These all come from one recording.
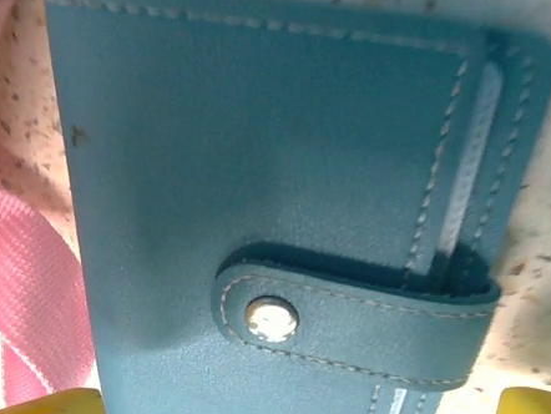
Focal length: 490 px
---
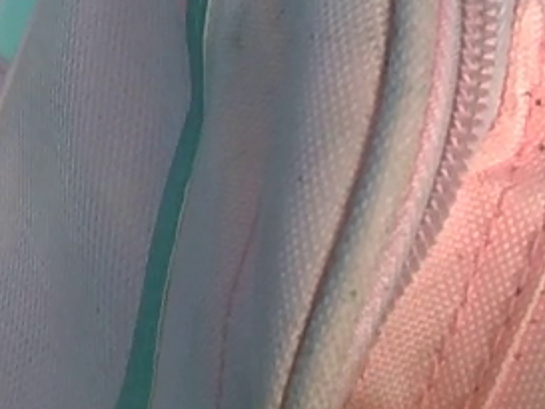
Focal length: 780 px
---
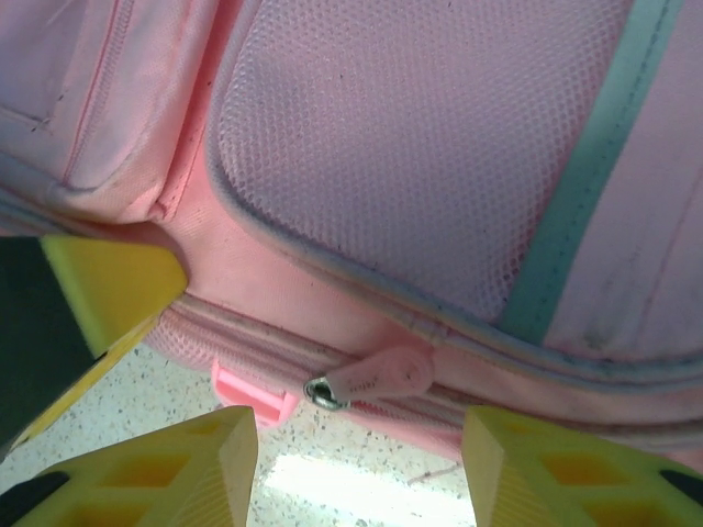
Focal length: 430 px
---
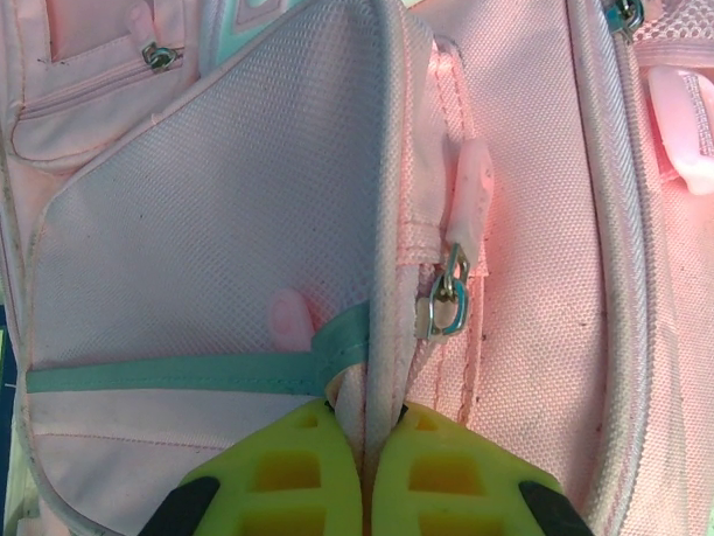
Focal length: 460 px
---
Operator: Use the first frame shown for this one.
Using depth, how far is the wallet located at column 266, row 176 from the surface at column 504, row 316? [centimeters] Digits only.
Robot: 5.6
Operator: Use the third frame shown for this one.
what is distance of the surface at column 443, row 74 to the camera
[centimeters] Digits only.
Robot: 10.2
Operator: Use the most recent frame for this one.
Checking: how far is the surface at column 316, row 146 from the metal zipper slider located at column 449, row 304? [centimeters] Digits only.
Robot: 4.4
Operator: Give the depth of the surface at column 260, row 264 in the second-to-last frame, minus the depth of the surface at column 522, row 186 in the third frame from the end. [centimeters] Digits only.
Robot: 2.3
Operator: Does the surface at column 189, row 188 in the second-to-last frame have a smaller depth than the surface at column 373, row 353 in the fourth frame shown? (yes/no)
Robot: no
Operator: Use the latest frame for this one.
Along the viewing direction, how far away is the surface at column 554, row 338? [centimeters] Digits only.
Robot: 9.8
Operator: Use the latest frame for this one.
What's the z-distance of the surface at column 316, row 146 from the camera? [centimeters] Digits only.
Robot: 9.9
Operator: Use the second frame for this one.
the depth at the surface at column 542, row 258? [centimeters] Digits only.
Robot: 10.1
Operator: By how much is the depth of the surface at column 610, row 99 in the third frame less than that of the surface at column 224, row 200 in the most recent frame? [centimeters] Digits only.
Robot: 2.8
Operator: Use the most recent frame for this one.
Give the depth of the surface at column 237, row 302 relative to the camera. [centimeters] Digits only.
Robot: 11.7
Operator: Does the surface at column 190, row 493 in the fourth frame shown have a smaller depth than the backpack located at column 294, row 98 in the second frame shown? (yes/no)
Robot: yes
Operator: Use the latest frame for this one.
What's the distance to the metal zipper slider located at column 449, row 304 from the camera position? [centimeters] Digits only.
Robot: 9.0
